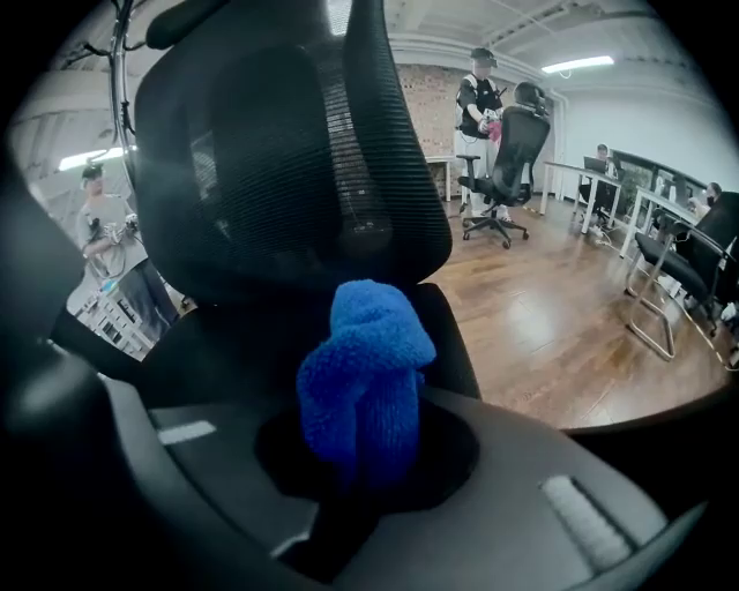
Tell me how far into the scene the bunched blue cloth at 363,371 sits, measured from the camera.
It's about 59 millimeters away.
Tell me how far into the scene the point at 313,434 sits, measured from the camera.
It's about 55 millimeters away.
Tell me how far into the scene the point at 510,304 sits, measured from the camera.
It's about 797 millimeters away.
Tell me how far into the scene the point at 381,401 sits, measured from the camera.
It's about 61 millimeters away.
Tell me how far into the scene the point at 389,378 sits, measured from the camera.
It's about 62 millimeters away.
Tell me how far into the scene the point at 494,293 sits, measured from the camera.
It's about 874 millimeters away.
